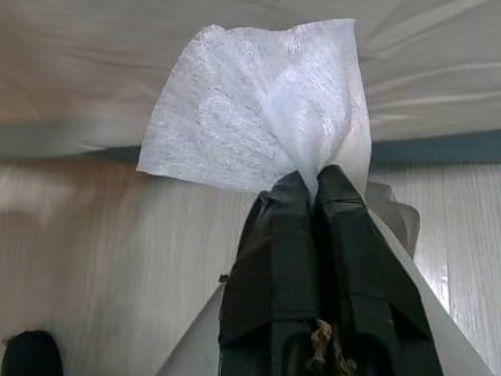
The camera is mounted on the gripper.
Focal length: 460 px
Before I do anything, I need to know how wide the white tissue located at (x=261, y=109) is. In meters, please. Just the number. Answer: 0.057
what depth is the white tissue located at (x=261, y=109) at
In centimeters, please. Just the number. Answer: 11.3
